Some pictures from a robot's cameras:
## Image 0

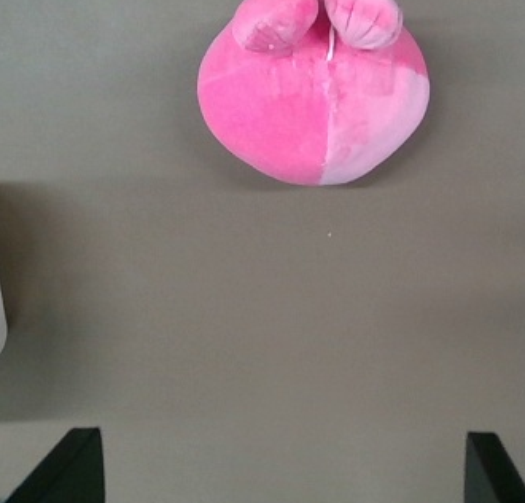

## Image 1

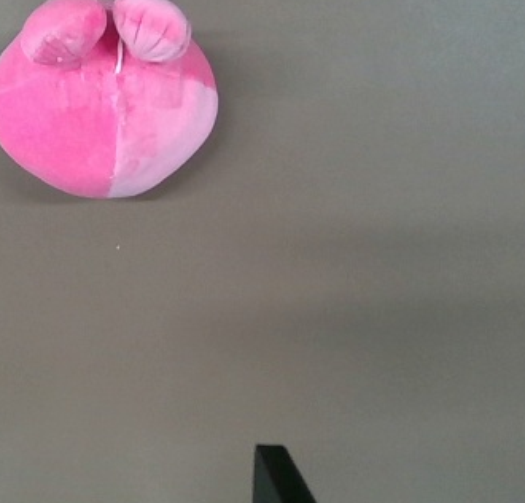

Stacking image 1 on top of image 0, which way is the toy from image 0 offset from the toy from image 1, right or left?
right
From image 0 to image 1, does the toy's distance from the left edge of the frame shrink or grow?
shrink
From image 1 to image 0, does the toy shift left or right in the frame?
right
